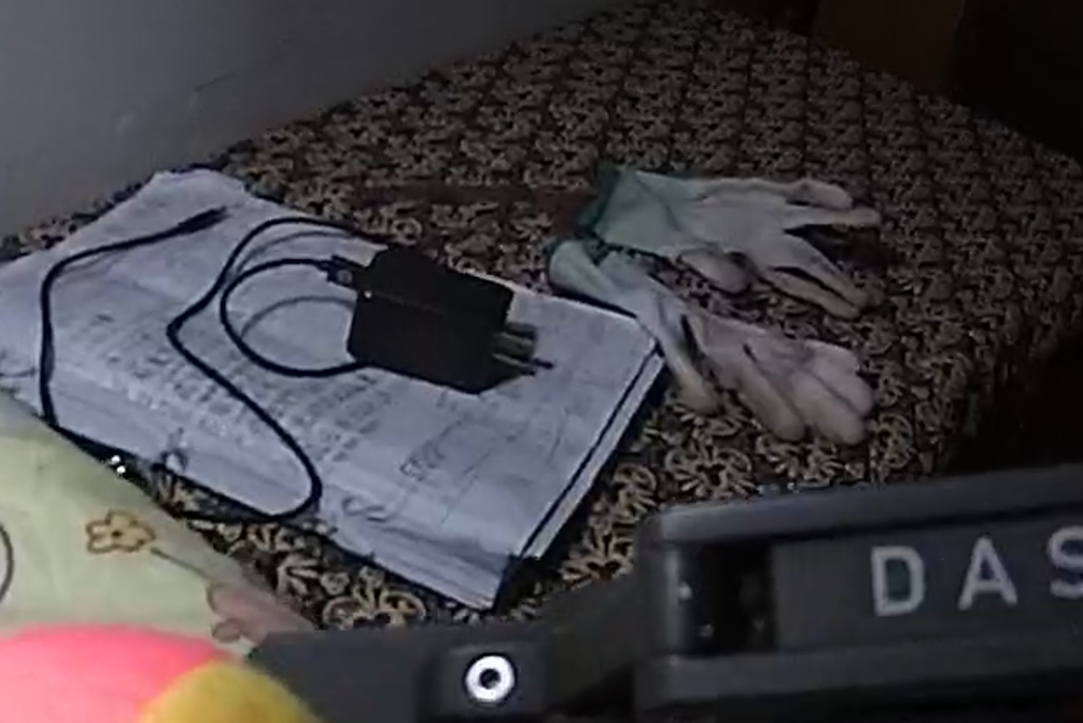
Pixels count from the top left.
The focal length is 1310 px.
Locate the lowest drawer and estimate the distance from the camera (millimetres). This photo doesn't show any lowest drawer.
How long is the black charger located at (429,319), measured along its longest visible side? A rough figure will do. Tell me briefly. 79 mm or so.
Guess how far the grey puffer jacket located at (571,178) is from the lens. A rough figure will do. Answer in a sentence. I can't answer that: there isn't a grey puffer jacket in the photo.
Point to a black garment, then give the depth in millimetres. This image doesn't seem to have a black garment in it.
